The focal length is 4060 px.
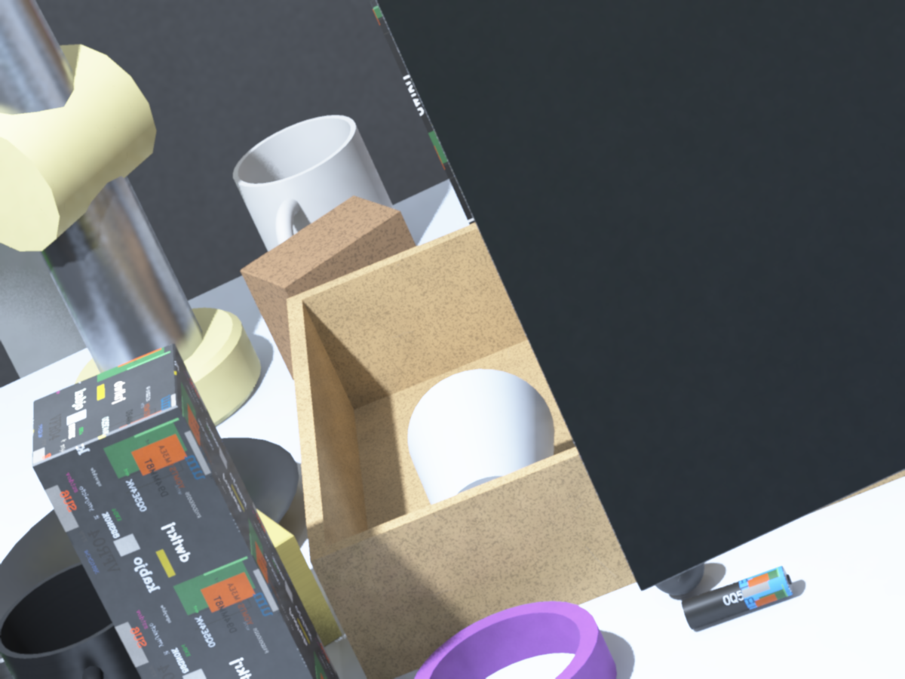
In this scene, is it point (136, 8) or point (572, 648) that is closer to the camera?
point (572, 648)

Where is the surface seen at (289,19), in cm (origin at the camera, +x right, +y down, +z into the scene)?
(-19.2, -37.8, 479.7)

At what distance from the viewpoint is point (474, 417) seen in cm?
198.5

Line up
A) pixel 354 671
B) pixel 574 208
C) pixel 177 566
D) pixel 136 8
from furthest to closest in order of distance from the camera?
pixel 136 8 → pixel 354 671 → pixel 177 566 → pixel 574 208

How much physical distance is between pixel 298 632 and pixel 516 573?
12.0 cm

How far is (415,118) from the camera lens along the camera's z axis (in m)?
4.38

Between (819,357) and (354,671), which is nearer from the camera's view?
(819,357)

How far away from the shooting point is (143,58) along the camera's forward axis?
4879 mm

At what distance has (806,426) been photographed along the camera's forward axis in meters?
1.61

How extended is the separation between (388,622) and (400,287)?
29.6 centimetres

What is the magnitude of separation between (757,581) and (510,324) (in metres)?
0.37

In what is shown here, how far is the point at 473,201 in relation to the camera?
1548 millimetres

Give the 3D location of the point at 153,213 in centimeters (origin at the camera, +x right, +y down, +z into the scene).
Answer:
(-32.7, -13.7, 444.2)

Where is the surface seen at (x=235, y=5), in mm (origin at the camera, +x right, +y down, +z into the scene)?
(-262, -404, 4911)

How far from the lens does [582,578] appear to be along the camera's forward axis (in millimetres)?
1930

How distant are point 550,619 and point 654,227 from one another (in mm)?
373

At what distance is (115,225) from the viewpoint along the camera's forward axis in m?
2.23

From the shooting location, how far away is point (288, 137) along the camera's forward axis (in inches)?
93.38

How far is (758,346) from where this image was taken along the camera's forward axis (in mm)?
1593

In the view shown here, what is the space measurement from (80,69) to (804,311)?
731 mm

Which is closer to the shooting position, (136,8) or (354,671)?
(354,671)

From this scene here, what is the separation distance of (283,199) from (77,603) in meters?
0.40

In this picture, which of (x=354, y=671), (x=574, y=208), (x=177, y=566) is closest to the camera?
(x=574, y=208)
